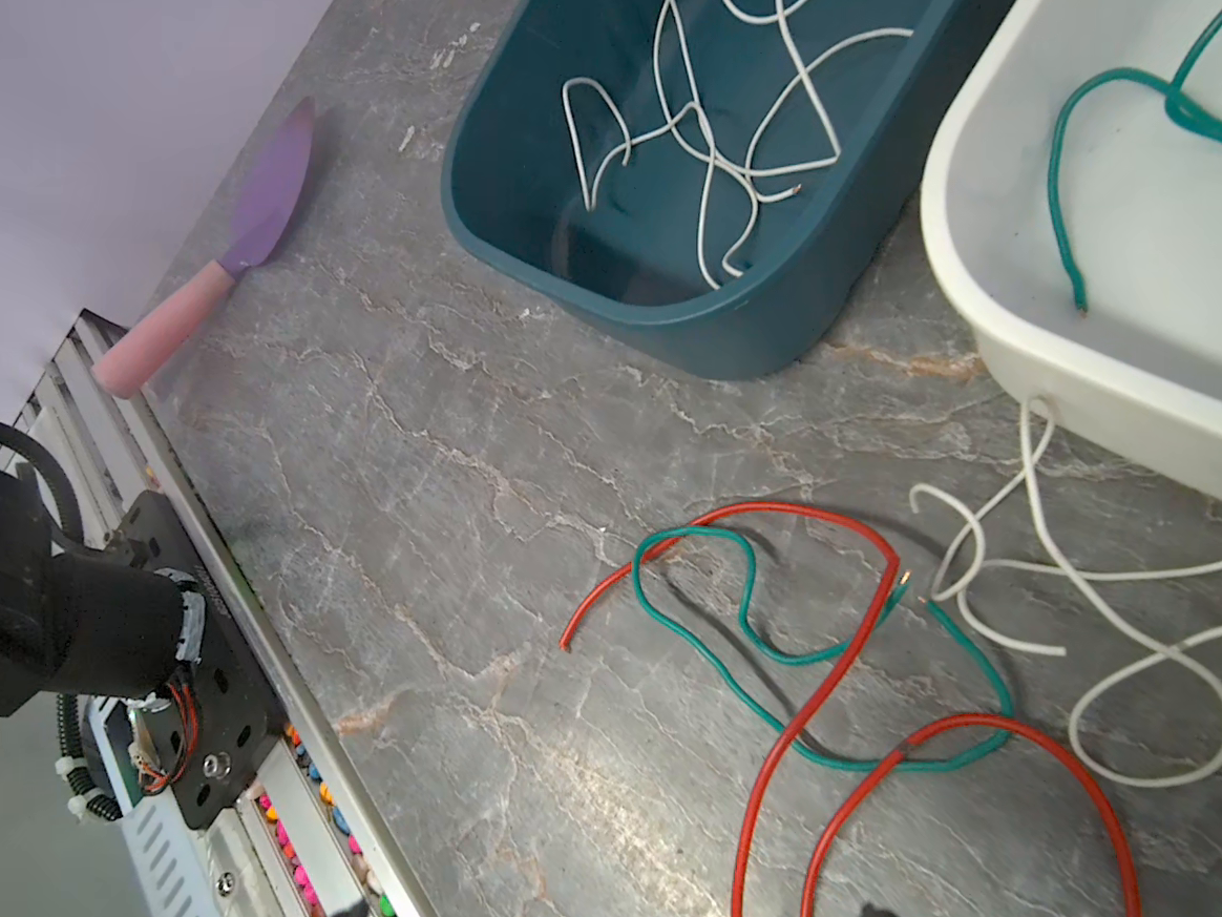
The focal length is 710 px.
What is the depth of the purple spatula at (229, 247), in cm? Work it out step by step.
Physical span ≈ 19.2 cm
Edges: (115, 395), (312, 142)
Apparent span = √((312 - 115)² + (395 - 142)²) = 321 px
Depth = focal length × physical span / apparent span = 710 × 19.2 / 321 = 42.5 cm
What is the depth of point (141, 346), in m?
0.439
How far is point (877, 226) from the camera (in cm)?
22.5
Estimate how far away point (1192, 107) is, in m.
0.202
